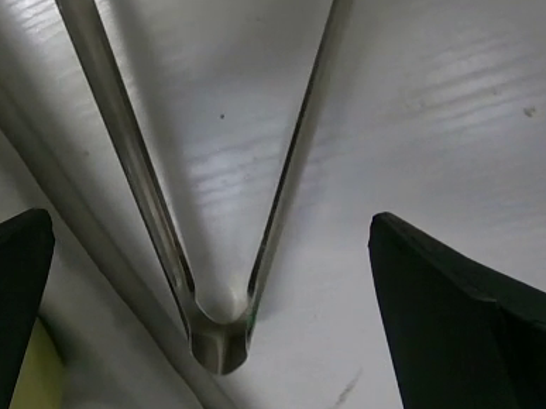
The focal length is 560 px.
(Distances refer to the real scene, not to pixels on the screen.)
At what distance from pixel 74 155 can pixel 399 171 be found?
10.8 centimetres

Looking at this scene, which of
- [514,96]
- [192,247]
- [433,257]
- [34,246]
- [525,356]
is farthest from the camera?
[192,247]

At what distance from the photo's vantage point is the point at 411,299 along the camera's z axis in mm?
121

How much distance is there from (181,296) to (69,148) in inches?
2.76

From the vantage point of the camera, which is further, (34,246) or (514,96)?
(514,96)

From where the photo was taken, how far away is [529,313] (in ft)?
0.28

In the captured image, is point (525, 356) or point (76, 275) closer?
point (525, 356)

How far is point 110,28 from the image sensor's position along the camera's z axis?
15.8cm

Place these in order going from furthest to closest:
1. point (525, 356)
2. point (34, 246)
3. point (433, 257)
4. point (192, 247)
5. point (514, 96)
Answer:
point (192, 247) > point (514, 96) > point (34, 246) > point (433, 257) > point (525, 356)

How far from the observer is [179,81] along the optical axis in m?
0.17

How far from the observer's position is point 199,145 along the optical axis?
0.587ft

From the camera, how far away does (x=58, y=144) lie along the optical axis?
0.592ft

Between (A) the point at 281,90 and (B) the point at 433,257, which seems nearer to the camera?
(B) the point at 433,257

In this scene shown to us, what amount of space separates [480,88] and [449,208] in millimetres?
42

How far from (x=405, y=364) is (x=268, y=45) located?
0.304 ft

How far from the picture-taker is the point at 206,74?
165 millimetres

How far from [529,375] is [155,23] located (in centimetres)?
13.0

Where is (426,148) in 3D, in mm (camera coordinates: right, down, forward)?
(48, -18, 176)

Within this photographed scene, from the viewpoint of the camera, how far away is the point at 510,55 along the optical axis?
15.9 centimetres

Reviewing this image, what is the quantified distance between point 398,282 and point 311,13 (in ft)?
0.26

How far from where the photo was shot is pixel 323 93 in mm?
168

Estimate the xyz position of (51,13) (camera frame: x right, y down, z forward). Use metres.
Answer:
(-0.066, -0.057, 0.156)

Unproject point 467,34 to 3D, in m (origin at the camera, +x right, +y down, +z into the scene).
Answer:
(0.055, -0.048, 0.156)
